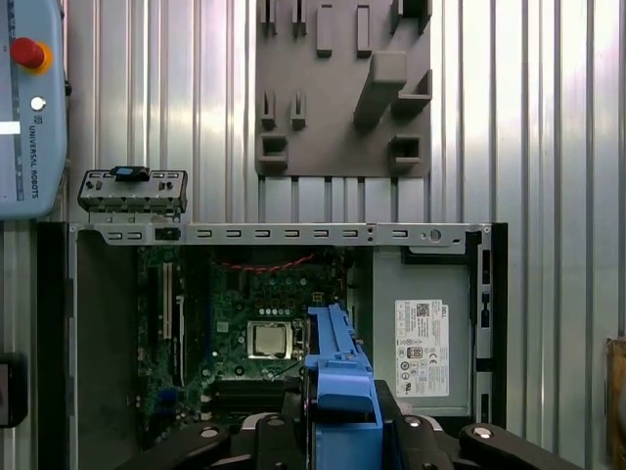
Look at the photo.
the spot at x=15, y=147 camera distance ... 42.3 cm
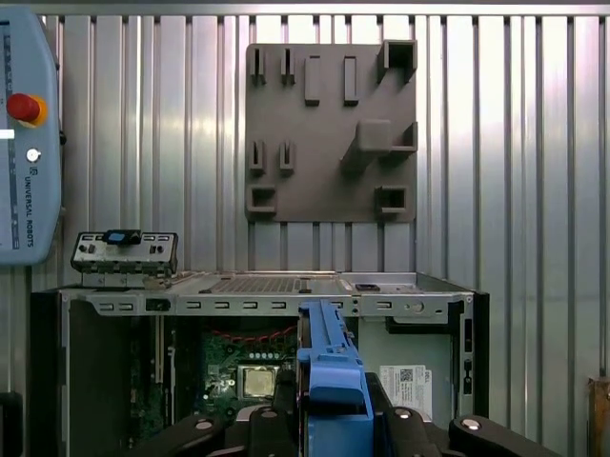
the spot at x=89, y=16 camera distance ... 46.3 cm
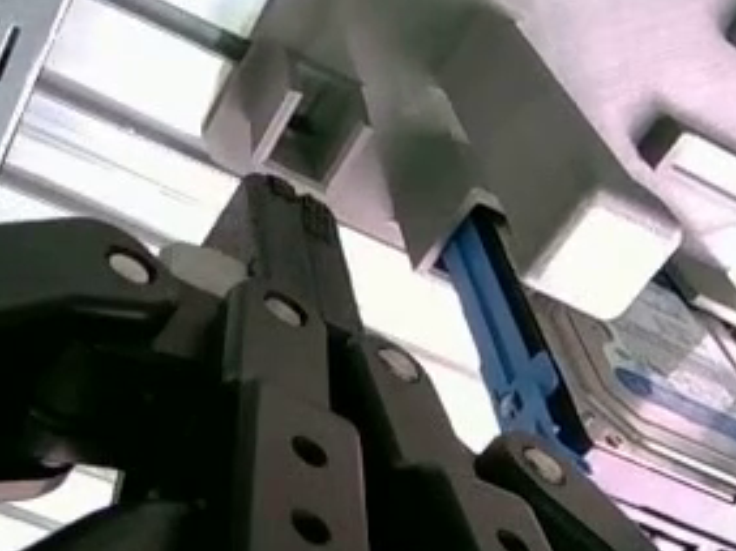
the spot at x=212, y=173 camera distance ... 38.0 cm
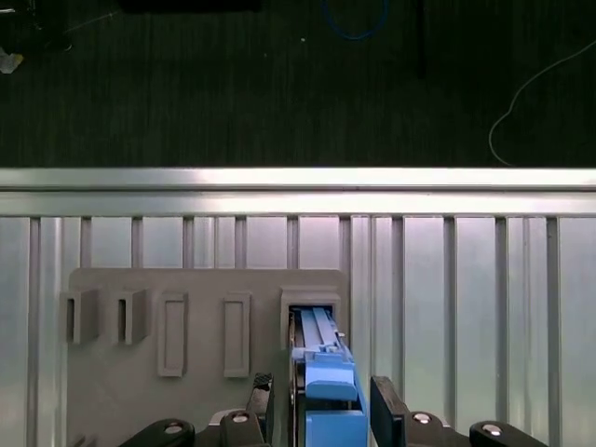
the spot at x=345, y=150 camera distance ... 108.3 cm
